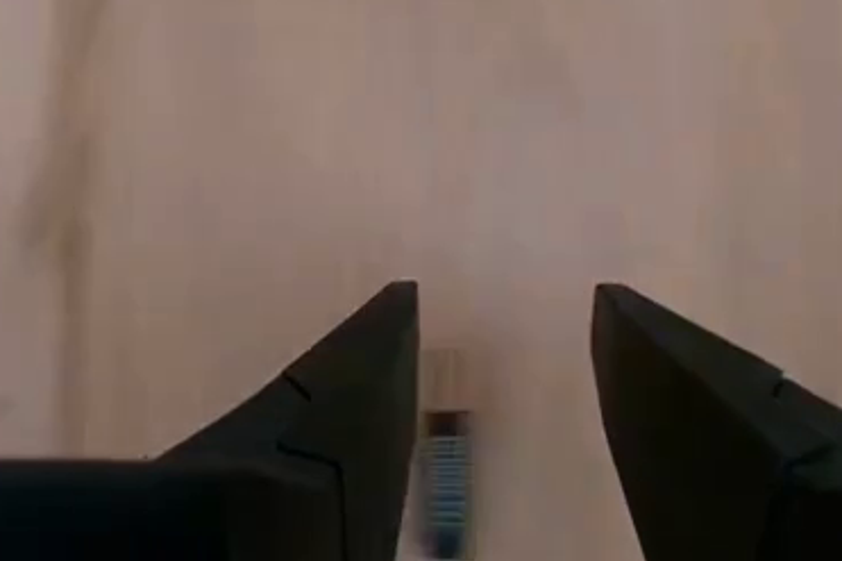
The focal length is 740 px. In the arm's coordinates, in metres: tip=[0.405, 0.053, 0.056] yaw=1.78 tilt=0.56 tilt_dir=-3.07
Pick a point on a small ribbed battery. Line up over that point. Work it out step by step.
Small ribbed battery: pixel (448, 473)
Going straight down, the gripper lands at: (465, 313)
Offset right in the picture: about -0.004 m
Offset up in the picture: about -0.035 m
Picture right, in the arm's axes = (cos(yaw), sin(yaw)) = (cos(1.78), sin(1.78)) = (-0.208, 0.978)
Picture up, in the arm's axes = (-sin(yaw), cos(yaw)) = (-0.978, -0.208)
Move = offset right * picture right + offset up * picture up = -0.004 * (-0.208, 0.978) + (-0.035) * (-0.978, -0.208) = (0.035, 0.003) m
Target = tip + move = (0.405, 0.053) + (0.035, 0.003) = (0.440, 0.056) m
Distance to move = sqrt(0.035^2 + 0.003^2) = 0.035 m
Lined up to begin with (within 0.02 m)? 0.035 >= 0.02, so no
